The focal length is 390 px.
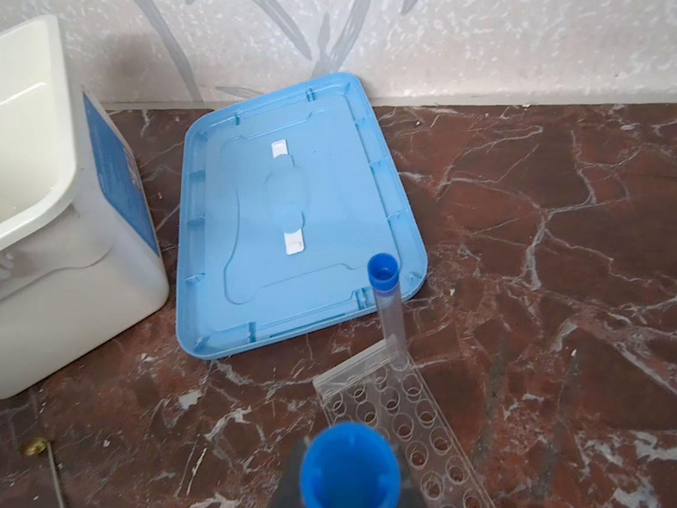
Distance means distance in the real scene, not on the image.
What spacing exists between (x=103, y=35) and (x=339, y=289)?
52.0 cm

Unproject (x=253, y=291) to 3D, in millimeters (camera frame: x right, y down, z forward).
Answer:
(-84, 35, 389)

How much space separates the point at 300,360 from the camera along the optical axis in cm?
35.1

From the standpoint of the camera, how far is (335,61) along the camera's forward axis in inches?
20.16

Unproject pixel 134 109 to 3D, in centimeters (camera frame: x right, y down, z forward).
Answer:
(-32.4, -21.6, 61.3)

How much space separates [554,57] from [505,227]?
222 mm

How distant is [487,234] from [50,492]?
0.439 m

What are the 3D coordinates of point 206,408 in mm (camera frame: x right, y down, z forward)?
(-115, 126, 347)

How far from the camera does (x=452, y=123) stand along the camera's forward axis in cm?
45.8

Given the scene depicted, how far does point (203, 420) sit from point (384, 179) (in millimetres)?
282

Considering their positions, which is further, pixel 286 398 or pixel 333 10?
pixel 333 10

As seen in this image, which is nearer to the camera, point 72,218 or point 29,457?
point 72,218

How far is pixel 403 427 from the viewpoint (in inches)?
12.00

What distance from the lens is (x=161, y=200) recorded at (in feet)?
1.614

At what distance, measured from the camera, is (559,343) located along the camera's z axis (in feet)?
1.033

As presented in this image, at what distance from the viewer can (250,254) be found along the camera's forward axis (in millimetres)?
413

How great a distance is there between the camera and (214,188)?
0.473 meters

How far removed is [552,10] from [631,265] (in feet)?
0.871

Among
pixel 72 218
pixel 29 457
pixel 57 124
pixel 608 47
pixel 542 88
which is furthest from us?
pixel 542 88

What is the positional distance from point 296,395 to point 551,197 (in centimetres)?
30.0

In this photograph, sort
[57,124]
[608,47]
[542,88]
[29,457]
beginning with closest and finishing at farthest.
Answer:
1. [57,124]
2. [29,457]
3. [608,47]
4. [542,88]

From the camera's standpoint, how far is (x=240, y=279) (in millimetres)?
400

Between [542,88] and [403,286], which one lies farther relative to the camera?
[542,88]
